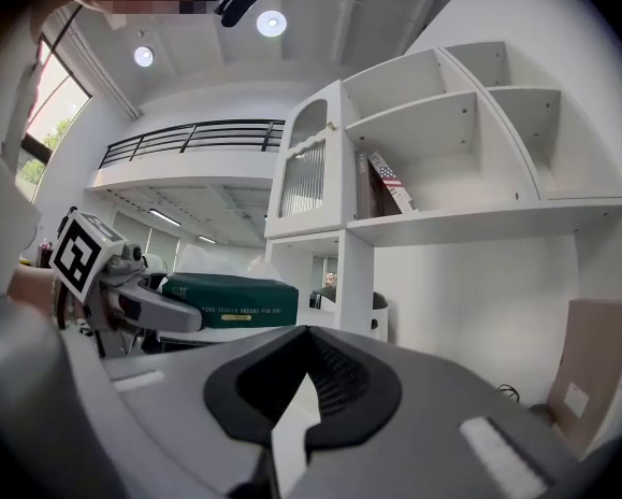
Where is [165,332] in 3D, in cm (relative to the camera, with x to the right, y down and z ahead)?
(-13.5, 7.8, 11.1)

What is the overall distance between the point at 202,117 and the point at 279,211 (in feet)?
12.263

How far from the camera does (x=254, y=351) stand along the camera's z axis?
0.069 m

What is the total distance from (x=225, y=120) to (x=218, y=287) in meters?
3.569

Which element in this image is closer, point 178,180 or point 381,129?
point 381,129

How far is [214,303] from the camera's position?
14.2 cm

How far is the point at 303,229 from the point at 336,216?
4.09 inches

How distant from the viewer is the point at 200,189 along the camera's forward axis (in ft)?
8.770

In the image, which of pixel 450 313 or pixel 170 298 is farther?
pixel 450 313

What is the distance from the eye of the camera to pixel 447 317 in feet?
2.309

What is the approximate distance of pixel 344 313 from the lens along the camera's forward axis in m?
0.343

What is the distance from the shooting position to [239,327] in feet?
0.496

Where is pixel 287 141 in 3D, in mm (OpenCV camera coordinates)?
(-96, -444, 590)

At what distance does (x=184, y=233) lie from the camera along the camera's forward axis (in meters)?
5.199

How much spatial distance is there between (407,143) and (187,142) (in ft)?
11.896

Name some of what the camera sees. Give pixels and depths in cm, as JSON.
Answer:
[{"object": "pack", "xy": [227, 297], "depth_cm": 14.9}]

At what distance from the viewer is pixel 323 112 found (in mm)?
488

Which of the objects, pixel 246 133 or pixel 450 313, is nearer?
pixel 450 313
